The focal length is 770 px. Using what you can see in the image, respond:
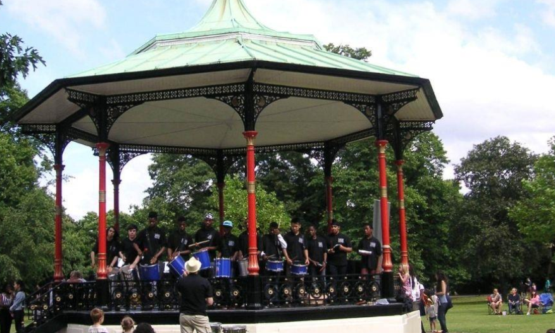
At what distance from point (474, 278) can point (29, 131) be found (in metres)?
53.5

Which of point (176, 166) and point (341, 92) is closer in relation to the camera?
point (341, 92)

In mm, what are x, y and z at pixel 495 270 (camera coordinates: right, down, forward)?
(16929, 8053, 60192)

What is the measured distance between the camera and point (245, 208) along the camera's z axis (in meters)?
43.7

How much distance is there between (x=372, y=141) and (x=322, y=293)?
30.6 metres

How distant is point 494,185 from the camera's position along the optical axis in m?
63.3

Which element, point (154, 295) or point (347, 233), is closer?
point (154, 295)

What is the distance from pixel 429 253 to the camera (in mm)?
54172

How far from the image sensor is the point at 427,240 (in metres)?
53.6

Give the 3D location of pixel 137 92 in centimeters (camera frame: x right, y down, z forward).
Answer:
(-315, -166, 1716)

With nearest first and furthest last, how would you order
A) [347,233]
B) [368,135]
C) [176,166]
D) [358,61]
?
[358,61] < [368,135] < [347,233] < [176,166]

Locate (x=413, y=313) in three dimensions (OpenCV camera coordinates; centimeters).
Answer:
(332, 359, 1883)

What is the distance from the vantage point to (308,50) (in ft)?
63.8

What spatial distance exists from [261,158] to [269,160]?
70cm

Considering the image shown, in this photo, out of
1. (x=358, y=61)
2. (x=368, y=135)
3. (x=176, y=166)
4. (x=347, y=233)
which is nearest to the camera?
(x=358, y=61)

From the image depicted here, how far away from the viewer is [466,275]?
60.0 meters

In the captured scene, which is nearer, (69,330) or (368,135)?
(69,330)

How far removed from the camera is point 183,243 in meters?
17.0

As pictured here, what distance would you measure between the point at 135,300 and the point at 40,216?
2825cm

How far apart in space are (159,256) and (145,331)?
978 cm

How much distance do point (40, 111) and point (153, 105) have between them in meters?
2.82

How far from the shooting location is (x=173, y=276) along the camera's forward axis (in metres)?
16.6

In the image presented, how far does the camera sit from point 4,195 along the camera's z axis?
42392 millimetres
